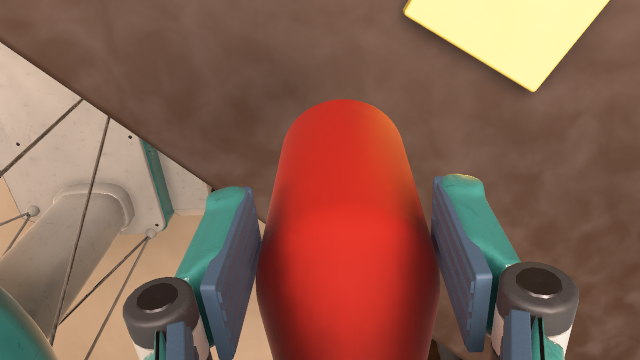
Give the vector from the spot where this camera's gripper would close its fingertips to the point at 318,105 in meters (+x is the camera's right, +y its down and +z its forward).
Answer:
(-0.008, -0.049, 0.069)

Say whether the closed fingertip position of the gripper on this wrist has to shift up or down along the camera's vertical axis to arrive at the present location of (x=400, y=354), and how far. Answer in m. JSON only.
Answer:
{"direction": "down", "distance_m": 0.022}

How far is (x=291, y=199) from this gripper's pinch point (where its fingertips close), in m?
0.022

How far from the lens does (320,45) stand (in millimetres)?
393

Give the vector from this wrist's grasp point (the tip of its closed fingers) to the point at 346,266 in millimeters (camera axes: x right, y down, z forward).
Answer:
(0, 5, -18)

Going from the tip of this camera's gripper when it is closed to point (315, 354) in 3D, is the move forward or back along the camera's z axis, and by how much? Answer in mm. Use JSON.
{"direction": "back", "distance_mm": 30}

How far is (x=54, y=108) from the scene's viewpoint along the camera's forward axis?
1012 millimetres

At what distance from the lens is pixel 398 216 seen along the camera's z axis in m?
0.133

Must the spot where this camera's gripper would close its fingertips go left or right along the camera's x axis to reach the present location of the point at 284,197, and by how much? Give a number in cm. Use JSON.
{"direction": "left", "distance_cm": 1.8}

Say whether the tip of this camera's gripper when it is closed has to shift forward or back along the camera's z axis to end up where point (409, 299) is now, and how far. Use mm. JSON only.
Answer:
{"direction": "back", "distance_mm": 18}

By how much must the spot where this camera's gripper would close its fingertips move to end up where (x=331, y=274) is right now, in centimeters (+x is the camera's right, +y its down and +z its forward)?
(-0.4, 0.6, -1.9)

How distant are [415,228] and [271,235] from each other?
0.041m

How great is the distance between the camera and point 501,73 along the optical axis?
1.271 ft

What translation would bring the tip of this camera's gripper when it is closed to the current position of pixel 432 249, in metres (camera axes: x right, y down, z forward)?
(0.026, 0.003, 0.003)

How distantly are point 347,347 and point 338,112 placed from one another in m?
0.109

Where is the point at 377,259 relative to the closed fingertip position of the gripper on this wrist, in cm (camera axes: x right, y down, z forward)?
(0.8, 0.3, -1.5)

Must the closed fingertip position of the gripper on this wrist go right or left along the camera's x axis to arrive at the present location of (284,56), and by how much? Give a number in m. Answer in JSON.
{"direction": "left", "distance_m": 0.037}

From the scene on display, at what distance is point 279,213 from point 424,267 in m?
0.046

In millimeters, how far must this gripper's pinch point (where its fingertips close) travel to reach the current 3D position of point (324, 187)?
17

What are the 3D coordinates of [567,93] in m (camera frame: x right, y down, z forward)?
(0.212, -0.074, 0.407)
